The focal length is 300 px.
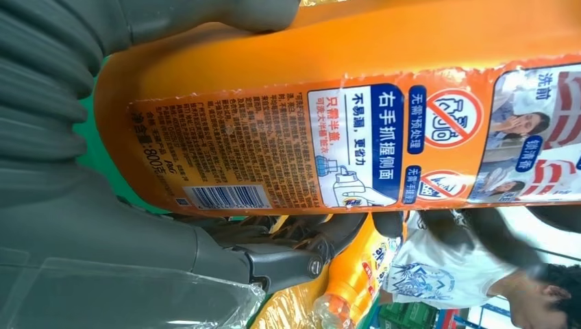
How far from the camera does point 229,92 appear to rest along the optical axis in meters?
0.094

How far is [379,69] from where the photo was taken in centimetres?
8.4

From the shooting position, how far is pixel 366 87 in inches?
3.38

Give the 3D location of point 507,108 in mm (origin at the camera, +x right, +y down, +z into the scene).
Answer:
(63, -17, 84)

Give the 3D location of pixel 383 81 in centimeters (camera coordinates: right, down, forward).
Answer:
(2.7, -2.5, 8.5)

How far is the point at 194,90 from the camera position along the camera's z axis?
9.7 centimetres

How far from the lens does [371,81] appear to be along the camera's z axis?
8.5 centimetres

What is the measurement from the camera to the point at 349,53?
8.7 cm

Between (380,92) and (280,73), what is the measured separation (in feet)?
0.100

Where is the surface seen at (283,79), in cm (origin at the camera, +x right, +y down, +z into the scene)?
(-0.2, -2.7, 9.0)

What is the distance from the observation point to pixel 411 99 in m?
0.086

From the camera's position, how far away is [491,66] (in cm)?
8.1

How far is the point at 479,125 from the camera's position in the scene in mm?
87
